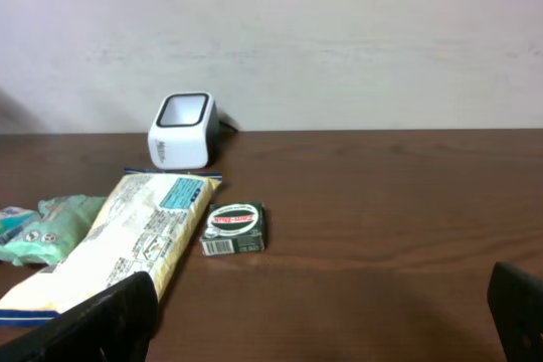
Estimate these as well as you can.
To center on the pale green wipes pack at <49, 237>, the arm must translate left.
The forward offset of the pale green wipes pack at <49, 237> from the gripper's fingertips along the tool axis is 198 mm.
